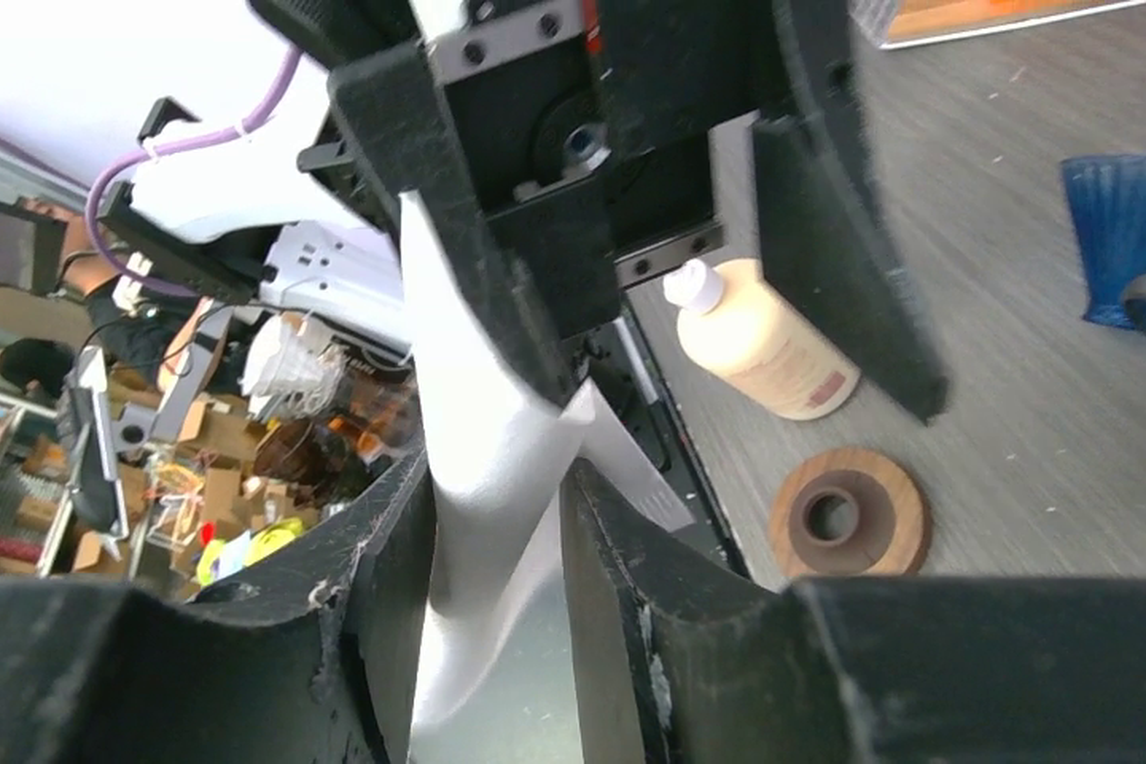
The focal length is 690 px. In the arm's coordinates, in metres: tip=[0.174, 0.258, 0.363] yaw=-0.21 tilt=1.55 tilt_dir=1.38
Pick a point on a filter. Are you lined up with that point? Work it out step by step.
Filter: at (484, 478)
Where the gripper would land if it went straight down: (1042, 713)
Offset right in the picture ≈ 0.012 m (as if seen from straight overhead; perspective puts the point's pixel left of the landing spot)
Offset up in the picture ≈ -0.015 m (as if seen from straight overhead; perspective puts the point's pixel above the landing spot)
Picture right, in the arm's axes = (cos(yaw), sin(yaw)) = (cos(-0.21), sin(-0.21)) = (0.978, -0.208)
Picture up, in the arm's axes = (-sin(yaw), cos(yaw)) = (0.208, 0.978)
Move = offset right × picture right + offset up × picture up = 0.012 × (0.978, -0.208) + (-0.015) × (0.208, 0.978) = (0.009, -0.017) m
New position = tip + move = (0.174, 0.258) + (0.009, -0.017) = (0.183, 0.241) m
Length of the move = √(0.009² + (-0.017)²) = 0.019 m
Lined up (within 0.02 m)? 0.019 < 0.02, so yes
